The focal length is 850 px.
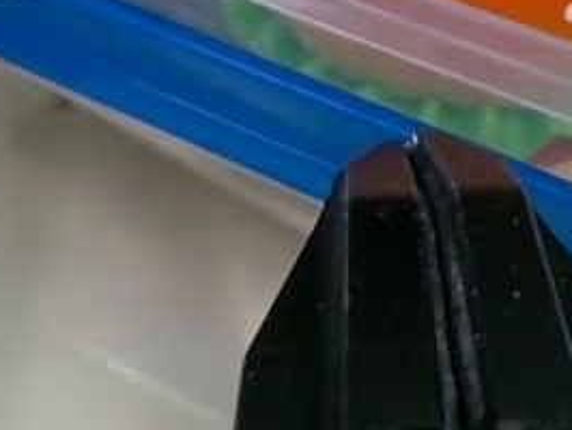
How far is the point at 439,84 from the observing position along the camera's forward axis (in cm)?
11.9

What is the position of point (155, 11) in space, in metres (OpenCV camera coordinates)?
(-0.023, -0.036, 0.149)

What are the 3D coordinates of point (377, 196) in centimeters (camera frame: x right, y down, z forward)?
(0.9, -0.2, 7.9)

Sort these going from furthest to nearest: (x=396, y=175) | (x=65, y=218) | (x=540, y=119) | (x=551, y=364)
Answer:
(x=65, y=218), (x=540, y=119), (x=396, y=175), (x=551, y=364)

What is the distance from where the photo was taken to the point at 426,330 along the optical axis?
6.5 centimetres

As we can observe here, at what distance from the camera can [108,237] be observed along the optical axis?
0.20 metres

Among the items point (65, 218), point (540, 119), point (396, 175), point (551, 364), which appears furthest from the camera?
point (65, 218)

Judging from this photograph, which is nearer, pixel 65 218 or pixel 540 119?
pixel 540 119

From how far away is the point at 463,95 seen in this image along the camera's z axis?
11.8 cm

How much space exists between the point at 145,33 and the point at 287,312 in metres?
0.09

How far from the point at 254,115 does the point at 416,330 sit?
0.09 m

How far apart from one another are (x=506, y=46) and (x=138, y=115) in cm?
7.1

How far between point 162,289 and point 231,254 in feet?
0.06

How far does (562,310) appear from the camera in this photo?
2.55 inches

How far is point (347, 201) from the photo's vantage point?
3.08 inches

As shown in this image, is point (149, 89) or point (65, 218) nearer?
point (149, 89)

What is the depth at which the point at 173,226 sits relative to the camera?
207 mm

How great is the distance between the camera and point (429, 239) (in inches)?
2.85

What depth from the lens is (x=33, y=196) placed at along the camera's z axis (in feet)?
0.70

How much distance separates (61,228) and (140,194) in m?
0.02

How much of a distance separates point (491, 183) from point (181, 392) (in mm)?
113

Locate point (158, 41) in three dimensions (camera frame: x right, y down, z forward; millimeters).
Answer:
(-22, -30, 148)

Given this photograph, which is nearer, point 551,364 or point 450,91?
point 551,364
